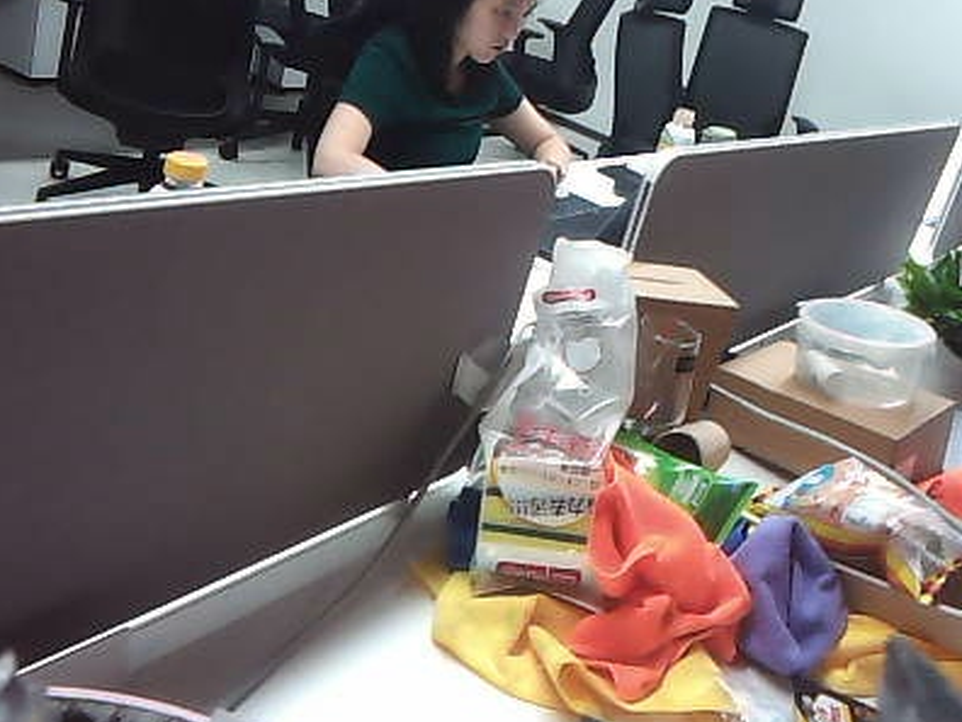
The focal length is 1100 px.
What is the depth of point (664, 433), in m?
1.046
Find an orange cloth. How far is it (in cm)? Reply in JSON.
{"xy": [678, 596], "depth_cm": 90.5}
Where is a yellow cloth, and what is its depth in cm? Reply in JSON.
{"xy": [506, 638], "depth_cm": 86.9}
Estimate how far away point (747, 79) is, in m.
4.663
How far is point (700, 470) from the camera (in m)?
1.002
